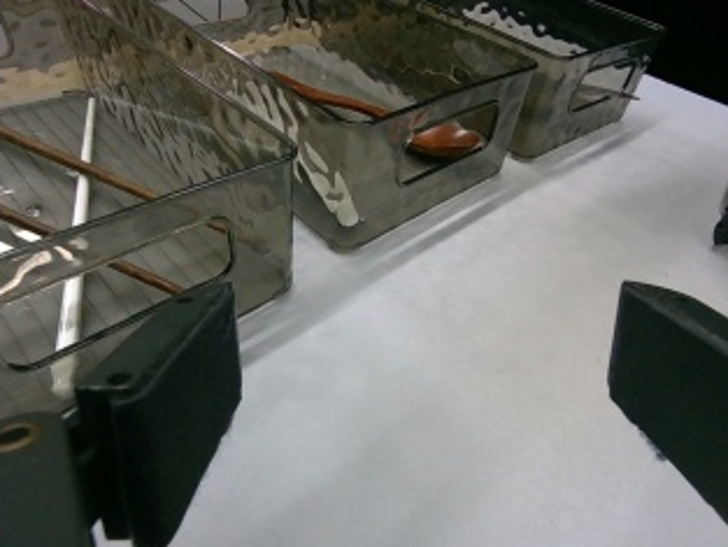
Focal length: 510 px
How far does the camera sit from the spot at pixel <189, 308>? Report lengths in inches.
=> 3.4 inches
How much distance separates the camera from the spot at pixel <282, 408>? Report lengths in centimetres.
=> 20.3 centimetres
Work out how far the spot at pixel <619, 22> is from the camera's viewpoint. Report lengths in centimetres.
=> 40.5 centimetres
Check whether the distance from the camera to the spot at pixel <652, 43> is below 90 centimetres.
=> yes
